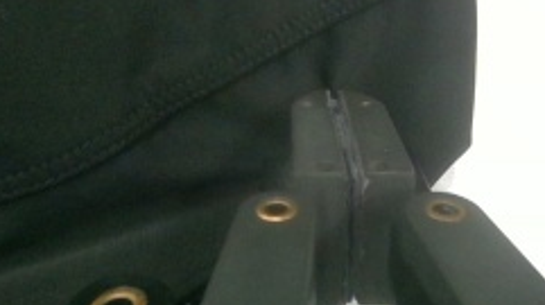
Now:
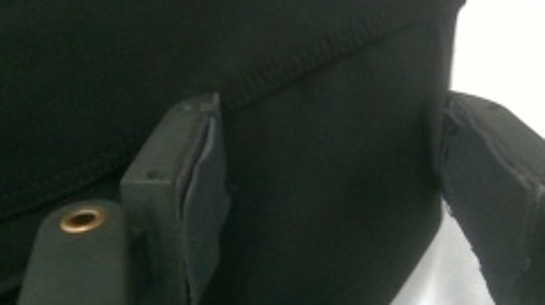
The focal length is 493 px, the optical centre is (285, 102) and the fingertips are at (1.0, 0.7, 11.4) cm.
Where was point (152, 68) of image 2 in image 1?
[169, 26]
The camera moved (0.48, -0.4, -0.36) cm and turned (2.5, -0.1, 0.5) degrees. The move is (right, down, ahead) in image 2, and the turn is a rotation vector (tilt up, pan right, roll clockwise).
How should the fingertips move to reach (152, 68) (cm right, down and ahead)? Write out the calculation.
In image 1: (169, 26)
Lens distortion: small
With the camera's turn undone = (169, 26) rotated by (-2.5, 0.1, -0.5) degrees = (170, 49)
Parallax in y = 49 - 68 = -19 px
Pixels from centre = 49 - 102 = -53 px
Depth = (focal length * move down - pixels from centre * move ahead) / parallax = (493 * (-0.4) - (-53) * (-0.36)) / (-19) = (-197.2 - 19.08) / (-19) = -216.28 / (-19) = 11.4 cm
Right of the camera = (x - centre x) * depth / focal length = (152 - 285) * 11.4 / 493 = -3.1 cm
Down from the camera = (y - centre y) * depth / focal length = (68 - 102) * 11.4 / 493 = -0.8 cm
From the fingertips = (right, down, depth) - fingertips = (-3.1, -0.8, 11.4) - (1.0, 0.7, 11.4) = (-4.1, -1.5, 0.0) cm
Would closing now pinch that exact spot? maybe
